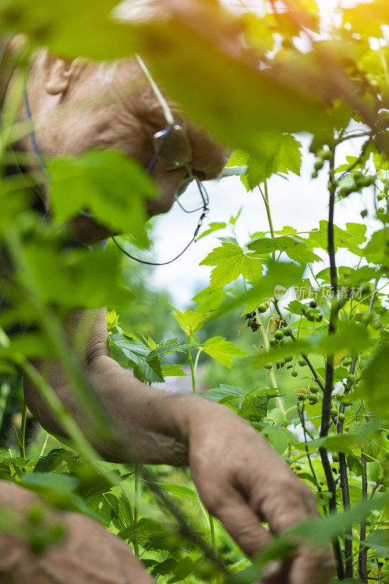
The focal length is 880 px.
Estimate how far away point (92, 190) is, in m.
0.391
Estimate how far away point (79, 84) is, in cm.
74.4
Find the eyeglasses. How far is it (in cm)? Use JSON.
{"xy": [176, 160], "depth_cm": 75.5}
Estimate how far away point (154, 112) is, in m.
0.739
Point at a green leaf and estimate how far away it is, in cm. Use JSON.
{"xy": [220, 89], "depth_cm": 36.5}
